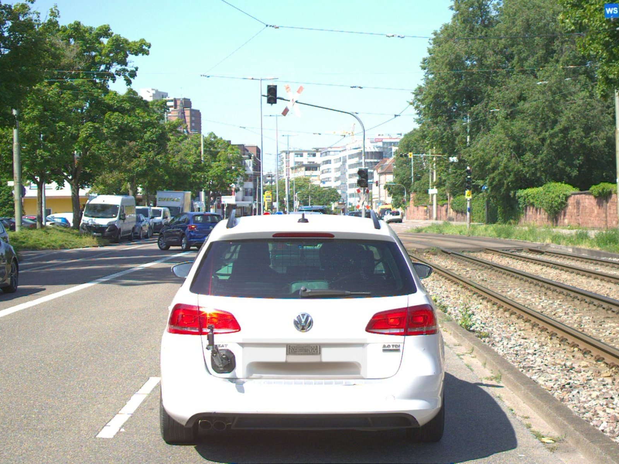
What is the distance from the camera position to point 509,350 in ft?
44.6

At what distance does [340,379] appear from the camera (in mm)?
7091

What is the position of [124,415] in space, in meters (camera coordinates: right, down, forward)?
(-1.32, 1.30, 9.47)

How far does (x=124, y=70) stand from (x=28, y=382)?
64675 mm

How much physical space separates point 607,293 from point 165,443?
54.0 ft

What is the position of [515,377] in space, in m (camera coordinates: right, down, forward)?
(1.75, 1.23, 11.22)

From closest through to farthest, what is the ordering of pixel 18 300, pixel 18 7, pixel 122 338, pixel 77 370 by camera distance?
pixel 77 370, pixel 122 338, pixel 18 300, pixel 18 7

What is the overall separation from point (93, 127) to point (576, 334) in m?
57.3

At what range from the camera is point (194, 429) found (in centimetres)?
706

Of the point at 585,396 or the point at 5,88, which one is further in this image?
the point at 5,88

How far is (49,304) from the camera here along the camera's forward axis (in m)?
20.0

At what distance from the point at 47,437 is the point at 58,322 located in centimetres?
880

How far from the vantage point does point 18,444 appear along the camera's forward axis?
8.48 metres

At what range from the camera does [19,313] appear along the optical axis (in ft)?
61.6

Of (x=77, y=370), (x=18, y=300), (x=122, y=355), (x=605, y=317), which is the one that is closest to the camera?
(x=77, y=370)

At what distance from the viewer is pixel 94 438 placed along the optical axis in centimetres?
857

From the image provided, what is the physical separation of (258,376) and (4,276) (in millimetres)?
17415

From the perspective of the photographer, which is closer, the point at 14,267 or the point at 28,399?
the point at 28,399

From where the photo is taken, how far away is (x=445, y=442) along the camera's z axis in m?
7.44

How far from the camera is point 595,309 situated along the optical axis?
19.7m

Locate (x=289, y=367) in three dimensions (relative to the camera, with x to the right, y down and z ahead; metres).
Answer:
(-0.11, 0.74, 7.26)

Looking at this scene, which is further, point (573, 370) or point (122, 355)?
point (122, 355)

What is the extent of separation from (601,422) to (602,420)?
0.58ft
